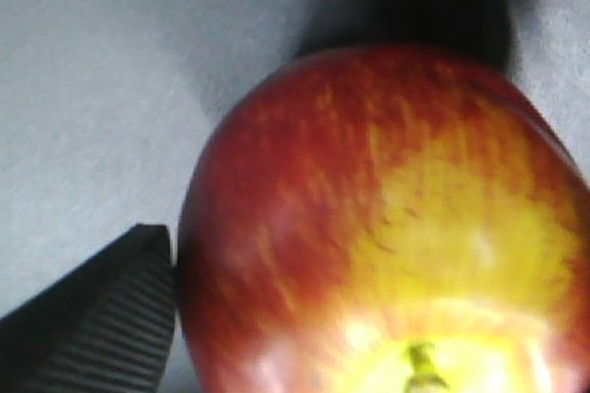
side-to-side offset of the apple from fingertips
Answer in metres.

For the apple: 0.001 m left.

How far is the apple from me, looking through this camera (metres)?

0.102 m.

